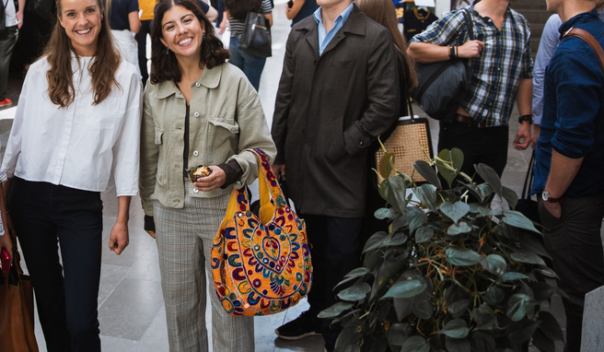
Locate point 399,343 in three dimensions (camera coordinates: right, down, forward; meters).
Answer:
(0.26, 0.45, 1.97)

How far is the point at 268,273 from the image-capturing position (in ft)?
8.77

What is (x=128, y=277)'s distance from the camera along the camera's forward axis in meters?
4.44

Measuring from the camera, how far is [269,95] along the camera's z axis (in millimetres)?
9327

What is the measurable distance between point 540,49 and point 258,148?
9.08ft

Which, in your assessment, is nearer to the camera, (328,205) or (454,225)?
(454,225)

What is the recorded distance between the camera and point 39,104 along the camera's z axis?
8.94 ft

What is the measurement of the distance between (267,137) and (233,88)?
0.24 meters

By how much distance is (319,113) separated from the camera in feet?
11.1

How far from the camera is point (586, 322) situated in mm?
2372

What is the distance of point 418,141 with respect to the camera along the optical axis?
351 cm

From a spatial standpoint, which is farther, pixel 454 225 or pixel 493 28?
pixel 493 28

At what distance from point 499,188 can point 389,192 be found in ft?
1.01

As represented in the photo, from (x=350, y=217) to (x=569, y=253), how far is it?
95cm

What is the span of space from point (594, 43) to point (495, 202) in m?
2.58

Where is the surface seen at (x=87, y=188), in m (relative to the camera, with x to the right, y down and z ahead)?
(-0.81, 0.05, 2.72)

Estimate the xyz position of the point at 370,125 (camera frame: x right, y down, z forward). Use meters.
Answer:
(0.31, -0.23, 3.33)

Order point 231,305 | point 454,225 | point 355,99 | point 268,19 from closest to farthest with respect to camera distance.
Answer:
point 454,225 → point 231,305 → point 355,99 → point 268,19

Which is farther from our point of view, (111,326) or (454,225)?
(111,326)

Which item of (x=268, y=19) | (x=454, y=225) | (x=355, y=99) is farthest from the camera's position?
(x=268, y=19)

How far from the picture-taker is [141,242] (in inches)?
197

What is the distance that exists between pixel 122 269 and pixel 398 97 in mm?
2186

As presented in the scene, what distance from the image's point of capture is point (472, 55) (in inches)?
148
